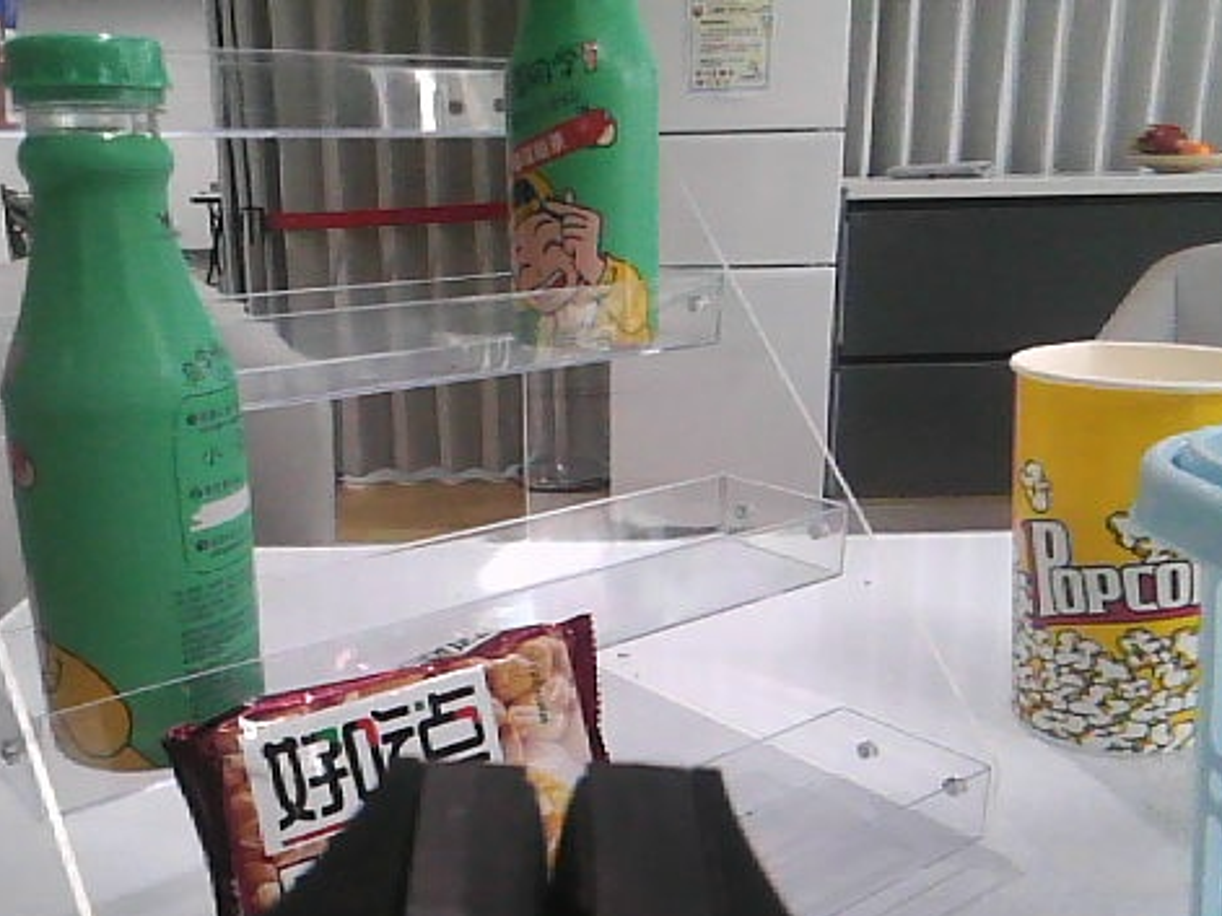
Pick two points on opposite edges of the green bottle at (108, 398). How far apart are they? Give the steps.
Actual span ~ 6.2 cm
Endpoints: (6, 410), (233, 385)
Span in pixels = sqrt((233 - 6)**2 + (410 - 385)**2) = 228 px
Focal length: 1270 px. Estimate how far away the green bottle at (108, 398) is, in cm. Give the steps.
Depth = focal length * actual span / span in pixels = 1270 * 6.2 / 228 = 34.5 cm
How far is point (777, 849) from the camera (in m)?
0.52
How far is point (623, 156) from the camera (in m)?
0.52
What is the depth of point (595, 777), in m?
0.11
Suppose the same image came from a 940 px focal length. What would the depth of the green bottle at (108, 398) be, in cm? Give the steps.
Depth = focal length * actual span / span in pixels = 940 * 6.2 / 228 = 25.6 cm
